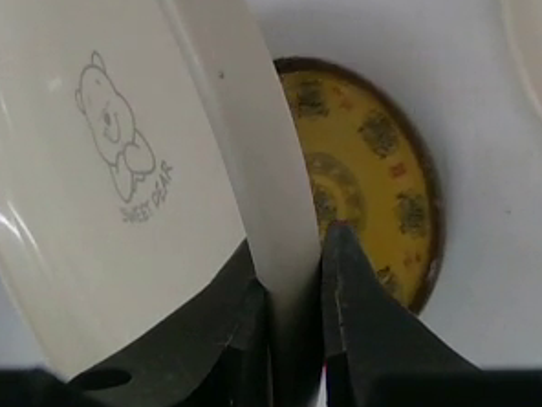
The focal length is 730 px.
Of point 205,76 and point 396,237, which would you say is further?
point 396,237

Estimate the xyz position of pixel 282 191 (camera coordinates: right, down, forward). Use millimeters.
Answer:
(2, -2, 111)

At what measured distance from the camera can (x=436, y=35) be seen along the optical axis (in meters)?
0.320

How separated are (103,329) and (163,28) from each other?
10.8 centimetres

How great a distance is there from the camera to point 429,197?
315 mm

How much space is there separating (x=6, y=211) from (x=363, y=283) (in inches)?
6.62

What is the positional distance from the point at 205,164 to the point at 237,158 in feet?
0.198

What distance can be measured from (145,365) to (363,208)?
0.893 ft

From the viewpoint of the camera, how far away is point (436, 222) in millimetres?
310

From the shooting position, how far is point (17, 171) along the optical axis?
0.774 feet

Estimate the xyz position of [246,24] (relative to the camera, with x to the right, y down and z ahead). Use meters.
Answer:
(-0.004, -0.028, 0.111)

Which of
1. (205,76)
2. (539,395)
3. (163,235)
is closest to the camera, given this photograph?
(539,395)

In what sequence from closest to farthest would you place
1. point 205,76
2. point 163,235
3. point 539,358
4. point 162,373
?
point 162,373
point 205,76
point 163,235
point 539,358

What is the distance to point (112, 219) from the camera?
209mm

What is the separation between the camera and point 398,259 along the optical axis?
33.8 cm

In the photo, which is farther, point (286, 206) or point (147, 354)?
point (286, 206)

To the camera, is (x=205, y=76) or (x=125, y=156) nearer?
(x=205, y=76)

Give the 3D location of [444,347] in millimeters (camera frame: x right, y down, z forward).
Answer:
(20, 17, 84)

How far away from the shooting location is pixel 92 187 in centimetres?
21.2

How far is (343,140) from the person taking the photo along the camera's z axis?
0.347 meters

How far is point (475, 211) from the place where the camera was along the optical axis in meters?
0.322

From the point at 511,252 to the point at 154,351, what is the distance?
0.259 metres

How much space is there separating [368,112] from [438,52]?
4.2 cm
